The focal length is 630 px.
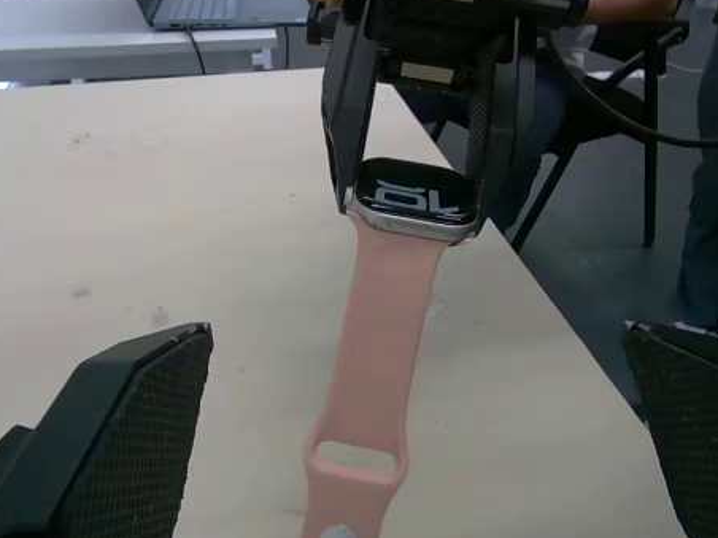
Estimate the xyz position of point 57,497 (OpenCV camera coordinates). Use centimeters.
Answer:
(-2.8, 2.1, 5.8)

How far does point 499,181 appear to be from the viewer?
0.18 meters

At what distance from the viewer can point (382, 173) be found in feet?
0.59

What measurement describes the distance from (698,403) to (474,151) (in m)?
0.12

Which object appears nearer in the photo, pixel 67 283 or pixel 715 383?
pixel 715 383

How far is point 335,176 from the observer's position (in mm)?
178

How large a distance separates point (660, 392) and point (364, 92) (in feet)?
0.40

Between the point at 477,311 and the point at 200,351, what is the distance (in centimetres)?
24.9

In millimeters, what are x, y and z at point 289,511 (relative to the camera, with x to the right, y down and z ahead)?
(-26, 90, 229)

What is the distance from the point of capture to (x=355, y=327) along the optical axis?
0.532 feet

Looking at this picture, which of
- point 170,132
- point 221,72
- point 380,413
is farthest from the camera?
point 221,72

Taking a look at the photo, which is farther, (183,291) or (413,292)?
(183,291)

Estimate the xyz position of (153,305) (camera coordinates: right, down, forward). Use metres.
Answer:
(-0.110, 0.020, 0.334)

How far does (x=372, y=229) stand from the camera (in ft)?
0.54

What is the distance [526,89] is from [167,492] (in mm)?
150

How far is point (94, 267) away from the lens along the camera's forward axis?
0.36 metres

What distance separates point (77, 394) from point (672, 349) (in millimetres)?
78

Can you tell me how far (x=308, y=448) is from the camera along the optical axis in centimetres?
16.0

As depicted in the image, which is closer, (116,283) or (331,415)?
(331,415)

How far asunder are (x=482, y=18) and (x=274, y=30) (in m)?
0.73

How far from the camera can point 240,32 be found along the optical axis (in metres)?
0.86

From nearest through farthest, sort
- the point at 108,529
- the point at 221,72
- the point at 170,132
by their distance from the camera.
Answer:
1. the point at 108,529
2. the point at 170,132
3. the point at 221,72

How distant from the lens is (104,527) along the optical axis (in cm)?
6.4
